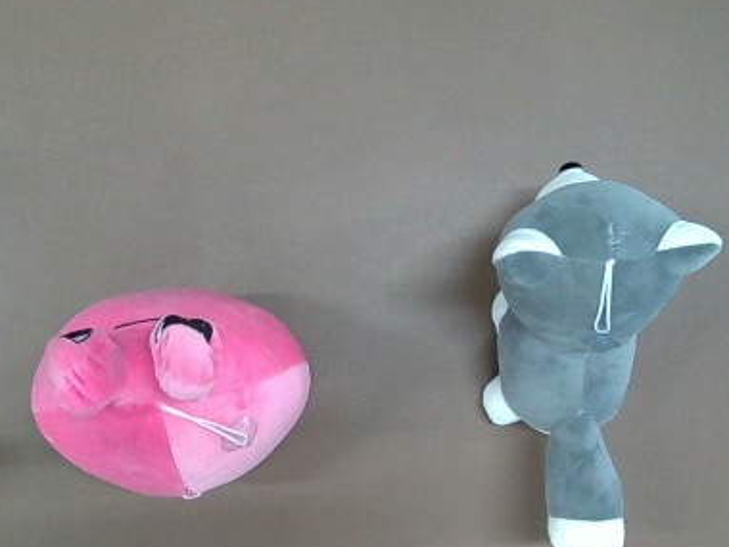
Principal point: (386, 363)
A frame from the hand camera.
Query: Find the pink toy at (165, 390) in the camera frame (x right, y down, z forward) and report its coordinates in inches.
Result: (-5.0, 0.6, 16.9)
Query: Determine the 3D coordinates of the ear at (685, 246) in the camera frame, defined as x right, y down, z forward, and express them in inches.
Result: (7.1, -2.8, 17.6)
